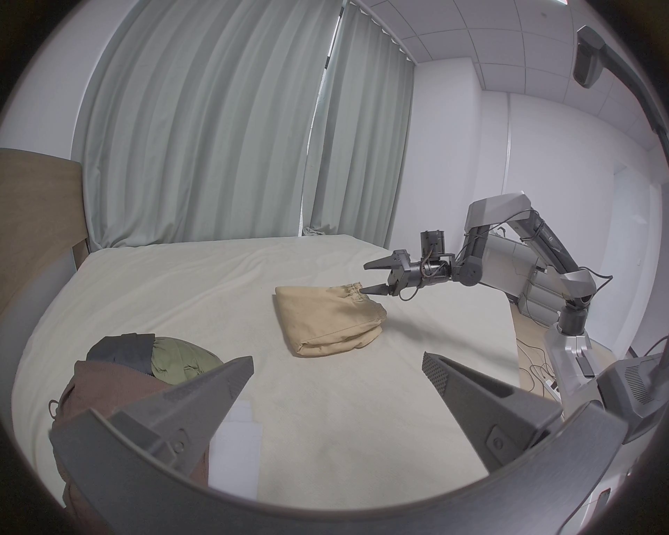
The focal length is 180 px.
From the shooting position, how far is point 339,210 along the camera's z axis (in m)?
1.655

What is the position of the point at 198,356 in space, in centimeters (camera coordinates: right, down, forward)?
(-22.4, 14.7, 23.7)

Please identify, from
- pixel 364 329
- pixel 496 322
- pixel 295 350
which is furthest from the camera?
pixel 496 322

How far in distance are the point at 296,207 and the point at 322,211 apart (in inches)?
9.75

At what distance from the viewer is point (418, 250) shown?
6.904ft

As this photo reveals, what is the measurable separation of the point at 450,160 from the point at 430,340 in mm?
2170

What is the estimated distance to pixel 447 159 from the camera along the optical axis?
1.674 meters

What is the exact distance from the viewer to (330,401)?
0.833 feet

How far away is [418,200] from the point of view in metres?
1.974

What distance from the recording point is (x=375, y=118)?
1470mm

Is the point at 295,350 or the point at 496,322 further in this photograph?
the point at 496,322

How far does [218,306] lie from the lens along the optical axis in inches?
16.58

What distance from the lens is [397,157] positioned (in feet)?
6.174

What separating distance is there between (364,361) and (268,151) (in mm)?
1276

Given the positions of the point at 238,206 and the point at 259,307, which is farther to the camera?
the point at 238,206

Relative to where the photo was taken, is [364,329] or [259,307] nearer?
[364,329]

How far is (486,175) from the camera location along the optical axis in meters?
1.803

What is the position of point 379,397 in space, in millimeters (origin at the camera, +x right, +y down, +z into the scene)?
(79, 227, 269)

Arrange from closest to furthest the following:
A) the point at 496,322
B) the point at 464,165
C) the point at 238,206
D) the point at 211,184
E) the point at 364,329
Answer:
the point at 364,329
the point at 496,322
the point at 211,184
the point at 238,206
the point at 464,165

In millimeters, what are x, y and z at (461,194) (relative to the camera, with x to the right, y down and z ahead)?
(1437, -829, 1694)

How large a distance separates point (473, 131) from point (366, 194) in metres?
1.578

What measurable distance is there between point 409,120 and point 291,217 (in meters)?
2.002

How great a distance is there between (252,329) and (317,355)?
16.2 cm
